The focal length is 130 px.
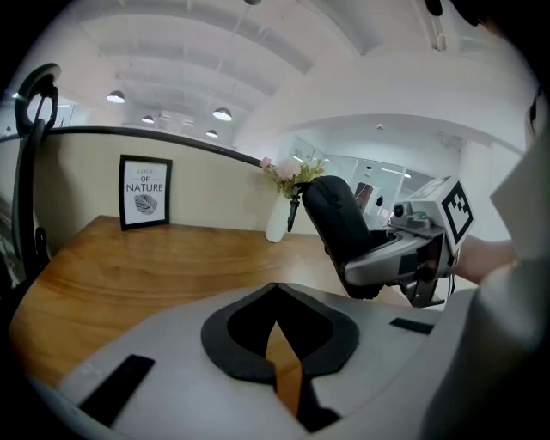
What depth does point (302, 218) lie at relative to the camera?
667mm

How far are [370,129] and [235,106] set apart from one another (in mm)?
4341

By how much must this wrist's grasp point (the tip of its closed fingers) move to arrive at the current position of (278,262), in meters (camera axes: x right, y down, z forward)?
(0.001, 0.078, 0.268)

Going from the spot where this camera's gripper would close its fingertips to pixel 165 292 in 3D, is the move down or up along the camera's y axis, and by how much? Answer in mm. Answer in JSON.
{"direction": "down", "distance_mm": 75}

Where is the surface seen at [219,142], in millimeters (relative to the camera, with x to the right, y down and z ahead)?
(-2363, -3237, 4735)

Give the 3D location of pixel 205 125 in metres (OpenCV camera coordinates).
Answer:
(-2.811, -3.752, 4.173)

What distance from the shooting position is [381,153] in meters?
2.396

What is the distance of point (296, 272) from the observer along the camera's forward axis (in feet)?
1.156

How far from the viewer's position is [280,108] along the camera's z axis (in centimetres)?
261.3

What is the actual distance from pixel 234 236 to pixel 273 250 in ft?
0.475

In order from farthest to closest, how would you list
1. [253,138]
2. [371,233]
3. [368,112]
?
[253,138] > [368,112] > [371,233]

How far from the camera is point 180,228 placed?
0.362 meters

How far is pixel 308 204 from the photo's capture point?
0.134 m

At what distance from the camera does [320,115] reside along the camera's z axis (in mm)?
1769

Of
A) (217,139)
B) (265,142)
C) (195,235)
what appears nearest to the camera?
(195,235)

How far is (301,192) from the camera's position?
143 millimetres

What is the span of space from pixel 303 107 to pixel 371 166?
2129 millimetres

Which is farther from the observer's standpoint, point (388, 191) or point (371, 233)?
point (388, 191)

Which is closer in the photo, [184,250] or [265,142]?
[184,250]

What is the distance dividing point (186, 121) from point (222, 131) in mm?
1497

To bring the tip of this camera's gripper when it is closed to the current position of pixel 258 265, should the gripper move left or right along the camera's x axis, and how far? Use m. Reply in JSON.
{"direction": "left", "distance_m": 0.055}

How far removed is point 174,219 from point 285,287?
44.3cm

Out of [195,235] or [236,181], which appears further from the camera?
[236,181]

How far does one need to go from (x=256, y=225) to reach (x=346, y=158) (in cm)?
374.7

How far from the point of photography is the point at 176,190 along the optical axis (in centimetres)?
34.9

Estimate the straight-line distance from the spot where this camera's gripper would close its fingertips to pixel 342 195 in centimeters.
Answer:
9.8

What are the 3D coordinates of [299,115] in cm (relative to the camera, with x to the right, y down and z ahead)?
(46.8, -204.8, 214.0)
